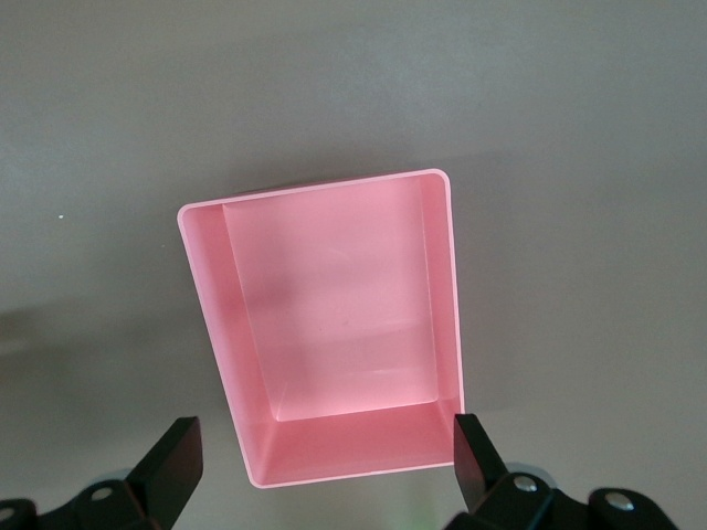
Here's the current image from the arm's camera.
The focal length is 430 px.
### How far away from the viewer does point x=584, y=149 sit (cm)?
45.7

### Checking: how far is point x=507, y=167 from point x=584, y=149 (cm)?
8.5

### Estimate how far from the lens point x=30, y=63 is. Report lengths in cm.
42.1

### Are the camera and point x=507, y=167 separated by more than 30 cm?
yes

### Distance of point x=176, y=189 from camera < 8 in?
no

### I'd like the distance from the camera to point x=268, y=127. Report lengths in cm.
44.4

